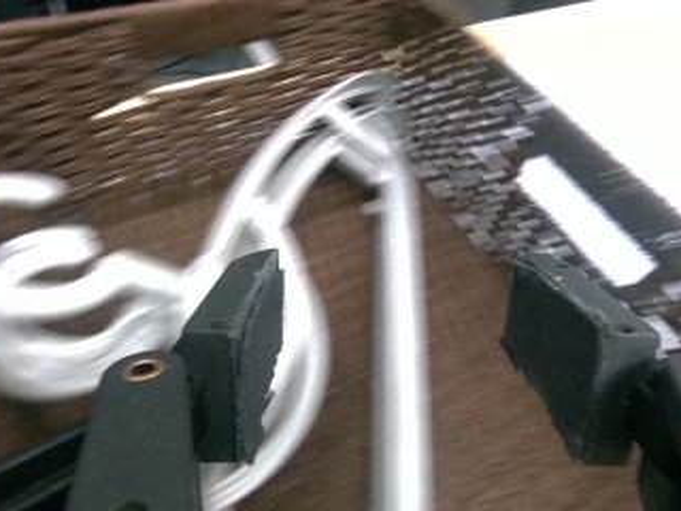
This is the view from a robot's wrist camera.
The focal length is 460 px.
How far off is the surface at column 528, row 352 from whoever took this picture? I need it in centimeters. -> 9.3 centimetres
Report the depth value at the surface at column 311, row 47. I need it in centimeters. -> 29.8 centimetres
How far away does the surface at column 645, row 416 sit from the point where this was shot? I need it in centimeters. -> 6.7 centimetres
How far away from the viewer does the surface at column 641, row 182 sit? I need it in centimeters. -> 19.0 centimetres
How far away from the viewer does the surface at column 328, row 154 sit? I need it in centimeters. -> 30.3 centimetres
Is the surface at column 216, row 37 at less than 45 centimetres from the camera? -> yes
